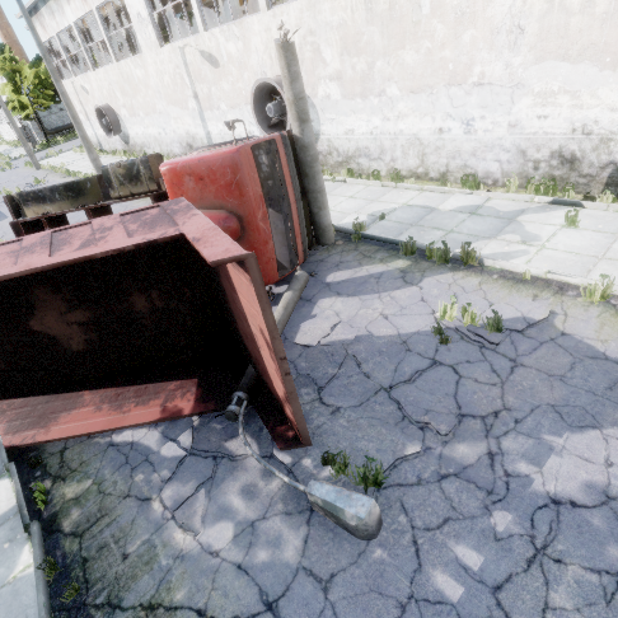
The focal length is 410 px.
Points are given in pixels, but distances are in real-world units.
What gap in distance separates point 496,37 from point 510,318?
695 centimetres

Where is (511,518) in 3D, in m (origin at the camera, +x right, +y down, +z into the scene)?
(2.19, 2.28, 4.60)

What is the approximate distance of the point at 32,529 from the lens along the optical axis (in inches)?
207

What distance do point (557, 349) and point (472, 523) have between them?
10.5ft

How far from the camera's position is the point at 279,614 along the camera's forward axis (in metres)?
4.16

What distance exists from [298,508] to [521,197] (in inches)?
367

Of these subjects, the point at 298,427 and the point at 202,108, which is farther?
the point at 202,108

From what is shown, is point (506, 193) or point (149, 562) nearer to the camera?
point (149, 562)

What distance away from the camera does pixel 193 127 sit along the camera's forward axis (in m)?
20.6

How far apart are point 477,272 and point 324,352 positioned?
364 centimetres

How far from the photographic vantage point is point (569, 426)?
5.38 meters

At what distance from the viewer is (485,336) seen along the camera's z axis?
687cm

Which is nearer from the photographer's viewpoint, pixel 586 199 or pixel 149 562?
pixel 149 562

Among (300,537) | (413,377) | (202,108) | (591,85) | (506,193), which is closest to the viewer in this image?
(300,537)

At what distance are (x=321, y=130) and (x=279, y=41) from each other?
6.98 m

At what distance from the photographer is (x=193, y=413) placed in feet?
21.4

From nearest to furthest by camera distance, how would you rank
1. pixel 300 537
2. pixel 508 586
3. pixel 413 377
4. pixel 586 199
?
pixel 508 586, pixel 300 537, pixel 413 377, pixel 586 199

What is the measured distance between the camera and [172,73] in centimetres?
1944

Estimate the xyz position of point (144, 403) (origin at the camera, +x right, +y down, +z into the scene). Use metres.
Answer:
(-2.90, 1.67, 6.91)

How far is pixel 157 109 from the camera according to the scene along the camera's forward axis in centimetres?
2232

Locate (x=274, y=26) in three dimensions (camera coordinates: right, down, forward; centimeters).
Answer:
(-124, -958, 1384)

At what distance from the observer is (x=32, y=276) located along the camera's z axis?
6.36 metres

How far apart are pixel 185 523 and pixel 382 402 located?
3.20m
